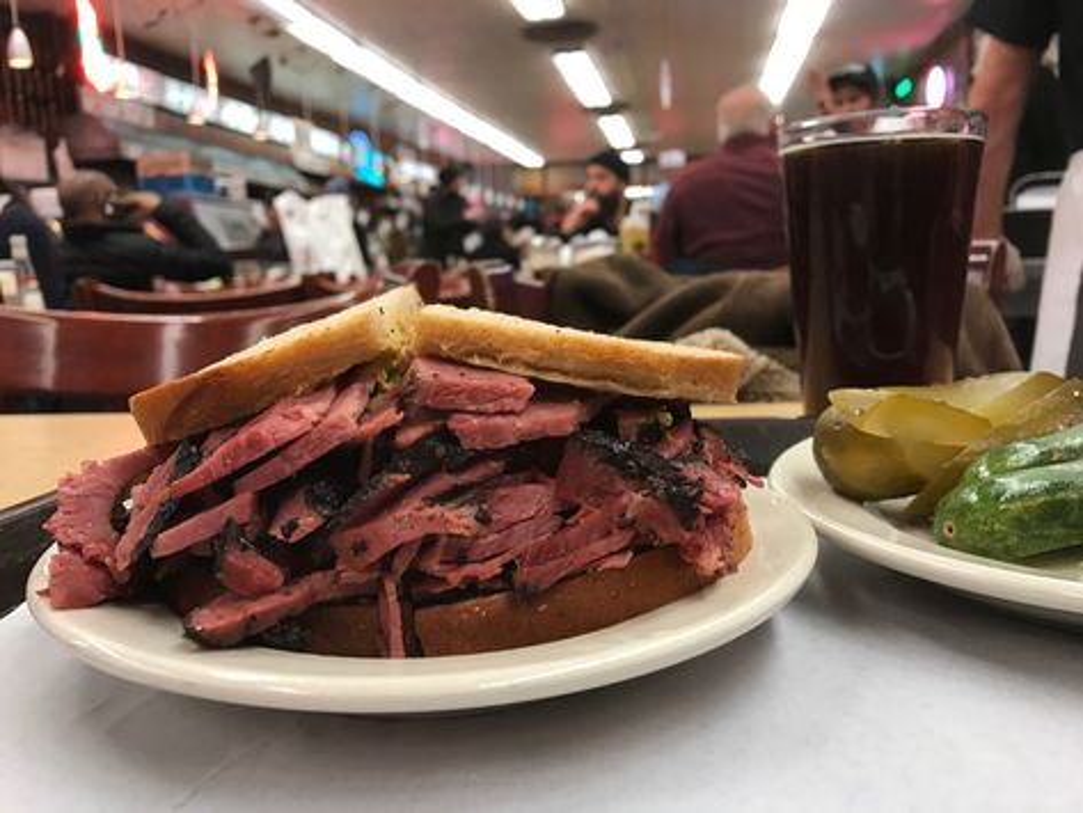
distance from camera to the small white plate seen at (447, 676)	32.8 cm
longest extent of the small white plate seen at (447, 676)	16.0 cm
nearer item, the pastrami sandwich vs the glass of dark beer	the pastrami sandwich
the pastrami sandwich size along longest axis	16.7 cm
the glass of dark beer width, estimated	7.1 cm
